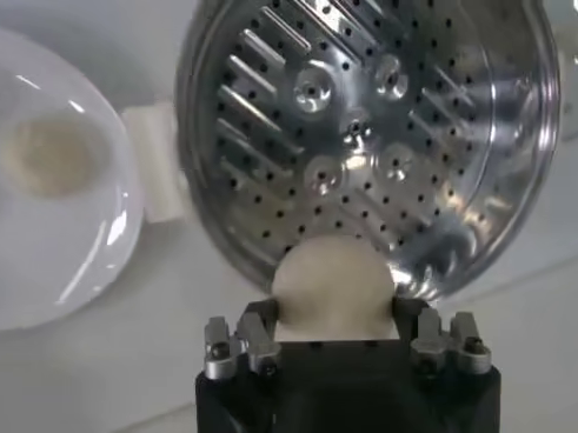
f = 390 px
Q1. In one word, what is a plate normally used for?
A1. Serving

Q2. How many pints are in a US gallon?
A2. 8 pints

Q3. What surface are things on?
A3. A plain white surface

Q4. Which is closer to where the photo was taken from, the steamer at (371, 130) or the baozi at (332, 286)?
A4. the baozi

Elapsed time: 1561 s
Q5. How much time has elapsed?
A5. 1561 seconds

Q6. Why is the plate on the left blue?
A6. It isn't blue; it's white.

